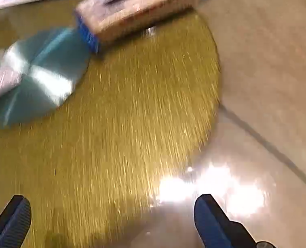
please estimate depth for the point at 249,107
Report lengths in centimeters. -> Around 17.0 cm.
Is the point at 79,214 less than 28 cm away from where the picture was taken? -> Yes.
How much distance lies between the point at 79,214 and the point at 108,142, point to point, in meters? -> They're about 0.049 m apart.
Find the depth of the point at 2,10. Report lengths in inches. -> 11.5 in, roughly.
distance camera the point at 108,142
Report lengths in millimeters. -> Estimated at 156 mm.
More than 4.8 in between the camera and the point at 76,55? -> Yes.
